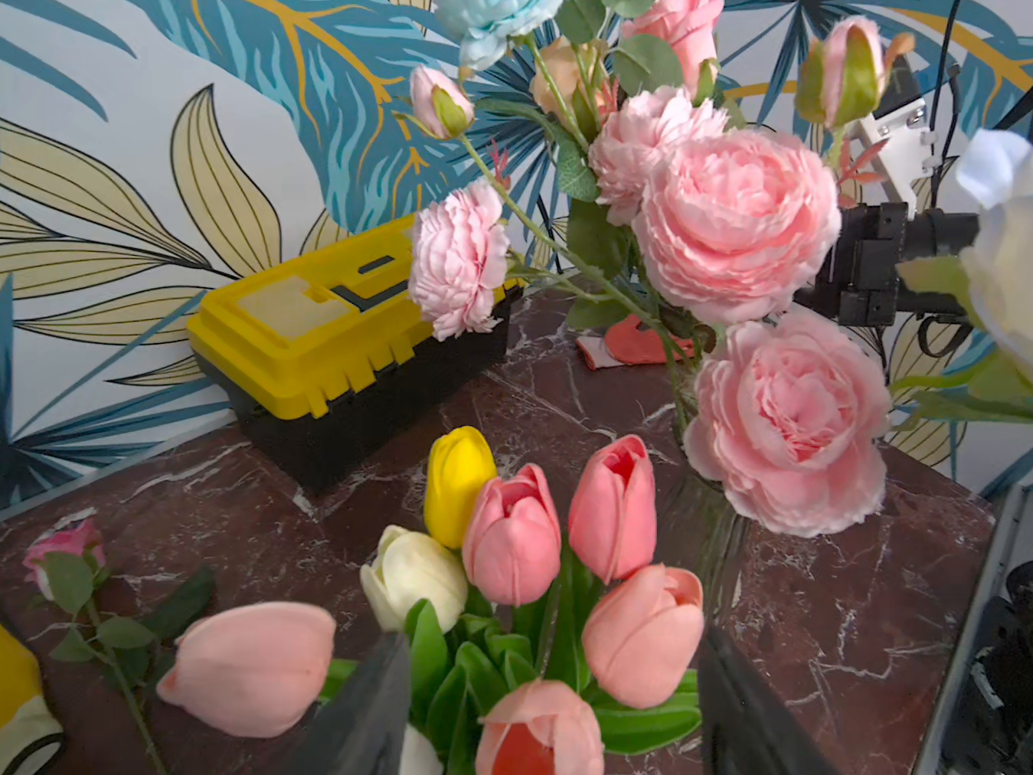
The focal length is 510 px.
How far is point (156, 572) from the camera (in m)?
0.482
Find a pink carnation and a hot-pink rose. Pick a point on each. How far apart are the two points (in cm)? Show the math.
Pink carnation: at (462, 240), depth ≈ 24.1 cm
Hot-pink rose: at (789, 384), depth ≈ 18.7 cm
Difference in the image plane ≈ 14.2 cm
Depth difference = 24.1 - 18.7 = 5.4 cm
Straight-line distance = √(difference in the image plane² + depth difference²) = √(14.2² + 5.4²) = 15.2 cm
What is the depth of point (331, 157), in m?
0.616
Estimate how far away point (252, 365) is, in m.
0.472
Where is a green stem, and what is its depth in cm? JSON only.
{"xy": [94, 617], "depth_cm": 43.2}
